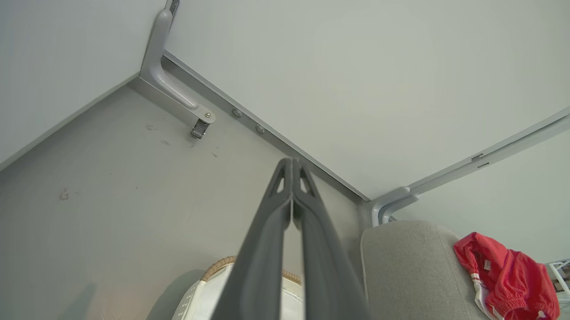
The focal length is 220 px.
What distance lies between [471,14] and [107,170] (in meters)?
0.850

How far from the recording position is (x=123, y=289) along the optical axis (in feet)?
1.197

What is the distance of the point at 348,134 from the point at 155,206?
0.583 meters

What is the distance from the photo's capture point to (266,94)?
668 mm

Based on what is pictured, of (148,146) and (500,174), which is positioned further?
(500,174)

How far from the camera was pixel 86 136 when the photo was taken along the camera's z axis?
1.480ft

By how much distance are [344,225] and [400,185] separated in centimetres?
27.0

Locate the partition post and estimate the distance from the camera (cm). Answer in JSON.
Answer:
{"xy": [391, 202], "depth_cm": 90.5}

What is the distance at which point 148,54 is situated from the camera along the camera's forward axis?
0.485 meters

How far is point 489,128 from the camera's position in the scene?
63.1cm

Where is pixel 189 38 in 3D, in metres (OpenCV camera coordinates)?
(-0.264, -0.312, 0.587)

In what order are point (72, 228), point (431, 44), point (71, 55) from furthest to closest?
point (431, 44) > point (72, 228) > point (71, 55)

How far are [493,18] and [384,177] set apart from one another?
0.548 meters

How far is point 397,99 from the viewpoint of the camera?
616 mm

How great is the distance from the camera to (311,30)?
53.0 centimetres

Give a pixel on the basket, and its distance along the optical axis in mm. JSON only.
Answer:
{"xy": [217, 267], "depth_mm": 342}

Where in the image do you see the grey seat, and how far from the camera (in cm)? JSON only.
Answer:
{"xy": [400, 266], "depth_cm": 53.8}

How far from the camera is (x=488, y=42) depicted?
1.573ft

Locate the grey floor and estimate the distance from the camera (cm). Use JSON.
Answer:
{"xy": [111, 200], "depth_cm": 42.3}

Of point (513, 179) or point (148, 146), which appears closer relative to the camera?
point (148, 146)

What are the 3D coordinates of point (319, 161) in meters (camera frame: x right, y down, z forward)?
(0.133, 0.037, 0.826)
